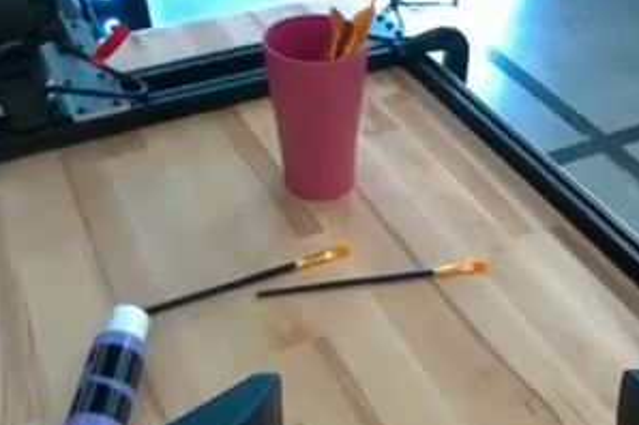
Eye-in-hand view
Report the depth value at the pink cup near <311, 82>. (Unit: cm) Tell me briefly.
From the lens, the pink cup near <311, 82> is about 49.5 centimeters away.

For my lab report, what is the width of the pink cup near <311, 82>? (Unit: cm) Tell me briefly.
The physical width of the pink cup near <311, 82> comes out to 6.6 centimeters.

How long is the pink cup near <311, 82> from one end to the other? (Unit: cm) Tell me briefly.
The real-world length of the pink cup near <311, 82> comes to approximately 13.9 centimeters.

